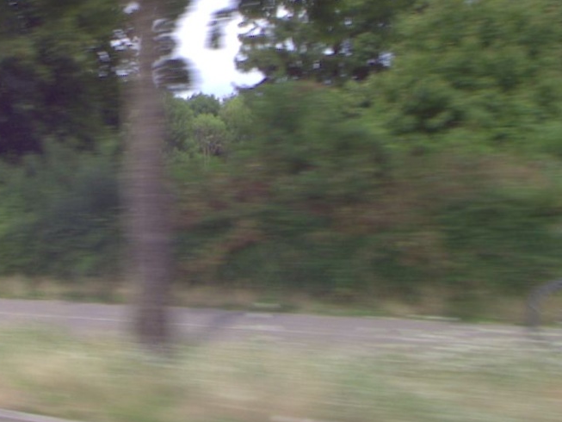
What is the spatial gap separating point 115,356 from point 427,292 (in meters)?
5.70

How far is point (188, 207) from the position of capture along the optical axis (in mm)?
14688

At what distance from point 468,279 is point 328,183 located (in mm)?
2865

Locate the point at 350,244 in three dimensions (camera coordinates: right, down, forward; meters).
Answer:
(0.98, 0.47, 12.94)

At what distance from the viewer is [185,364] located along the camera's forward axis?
651 cm

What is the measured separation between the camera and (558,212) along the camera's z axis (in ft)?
40.9

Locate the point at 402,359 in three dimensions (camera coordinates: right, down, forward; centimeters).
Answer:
(98, 121, 752)

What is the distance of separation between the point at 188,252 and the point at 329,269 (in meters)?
2.37

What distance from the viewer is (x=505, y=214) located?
12.5m

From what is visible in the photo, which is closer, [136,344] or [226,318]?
[136,344]

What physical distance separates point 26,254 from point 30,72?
3864 mm

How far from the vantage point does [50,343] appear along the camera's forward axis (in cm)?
861

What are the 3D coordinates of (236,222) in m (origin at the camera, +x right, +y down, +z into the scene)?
(-0.76, 0.19, 13.95)

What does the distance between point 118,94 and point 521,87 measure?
11.2 meters

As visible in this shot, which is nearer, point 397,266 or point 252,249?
point 397,266

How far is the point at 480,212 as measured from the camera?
494 inches

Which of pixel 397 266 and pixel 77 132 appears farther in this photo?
pixel 77 132

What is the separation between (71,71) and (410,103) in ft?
37.0

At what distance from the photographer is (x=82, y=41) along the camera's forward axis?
56.4ft

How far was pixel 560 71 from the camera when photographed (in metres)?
23.8

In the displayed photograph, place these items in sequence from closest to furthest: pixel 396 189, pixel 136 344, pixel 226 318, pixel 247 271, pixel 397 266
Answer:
pixel 136 344 < pixel 226 318 < pixel 397 266 < pixel 247 271 < pixel 396 189

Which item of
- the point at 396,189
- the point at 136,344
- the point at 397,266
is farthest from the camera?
the point at 396,189

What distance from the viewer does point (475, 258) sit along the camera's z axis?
1188 centimetres
